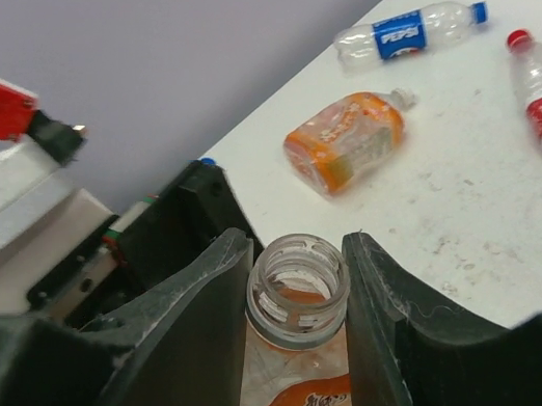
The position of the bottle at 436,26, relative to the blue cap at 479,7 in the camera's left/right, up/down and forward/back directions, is 6.0 cm to the left, 2.3 cm down and 1.6 cm forward.
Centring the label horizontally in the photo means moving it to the left.
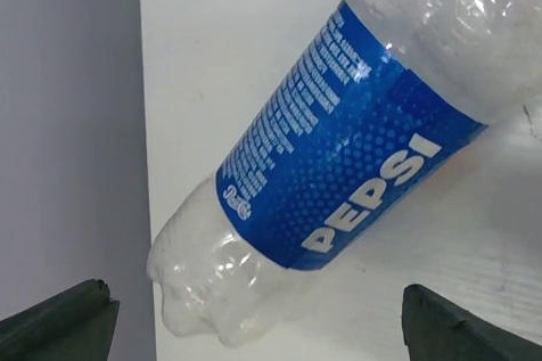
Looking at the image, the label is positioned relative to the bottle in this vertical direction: down.
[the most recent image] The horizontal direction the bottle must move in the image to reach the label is left.
